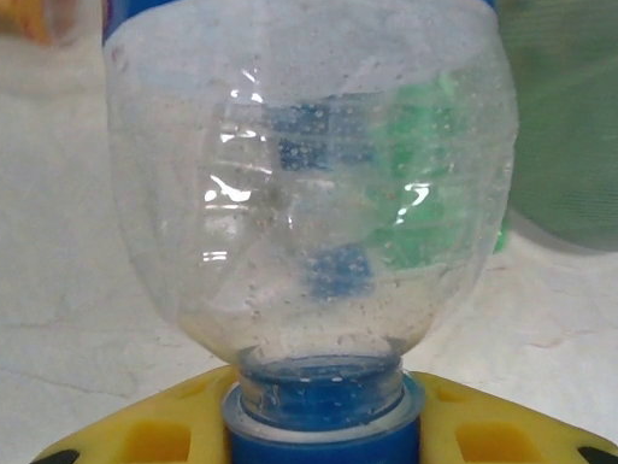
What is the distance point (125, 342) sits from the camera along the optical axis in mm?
205

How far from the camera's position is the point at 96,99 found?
22.8 centimetres

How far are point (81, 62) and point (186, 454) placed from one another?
21.8 cm

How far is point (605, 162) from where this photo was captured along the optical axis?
0.666 feet

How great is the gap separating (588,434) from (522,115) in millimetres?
185

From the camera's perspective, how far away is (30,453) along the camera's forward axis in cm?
18.5

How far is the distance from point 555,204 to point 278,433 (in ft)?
0.75

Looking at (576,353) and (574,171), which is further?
(576,353)

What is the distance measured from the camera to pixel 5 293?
19.6 centimetres

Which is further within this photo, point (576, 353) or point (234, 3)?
point (576, 353)

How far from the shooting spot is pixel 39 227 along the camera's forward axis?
206mm

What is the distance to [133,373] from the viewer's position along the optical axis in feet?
0.67

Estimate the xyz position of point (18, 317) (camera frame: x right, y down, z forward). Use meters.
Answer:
(-0.118, 0.035, 0.195)

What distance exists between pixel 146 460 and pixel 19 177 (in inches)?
7.15

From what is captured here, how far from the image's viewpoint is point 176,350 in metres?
0.21

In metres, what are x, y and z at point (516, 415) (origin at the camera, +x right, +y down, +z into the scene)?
(0.032, 0.028, 0.071)

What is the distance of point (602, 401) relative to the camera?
27.3cm

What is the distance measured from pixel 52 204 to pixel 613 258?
1.087 ft

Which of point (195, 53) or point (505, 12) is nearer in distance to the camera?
point (195, 53)

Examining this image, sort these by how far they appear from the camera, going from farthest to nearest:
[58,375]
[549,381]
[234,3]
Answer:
[549,381] > [58,375] > [234,3]

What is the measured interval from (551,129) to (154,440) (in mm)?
208

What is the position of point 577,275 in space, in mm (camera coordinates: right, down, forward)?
(169, 27, 292)

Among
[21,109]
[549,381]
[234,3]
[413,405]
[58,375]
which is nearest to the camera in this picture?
[234,3]
